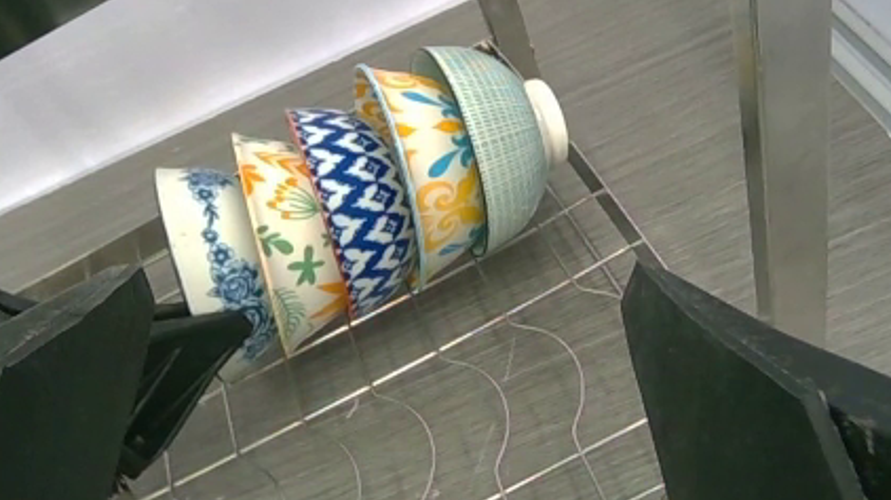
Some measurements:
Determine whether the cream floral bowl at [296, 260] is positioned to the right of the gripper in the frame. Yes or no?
no
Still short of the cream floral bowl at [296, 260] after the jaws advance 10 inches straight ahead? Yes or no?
no
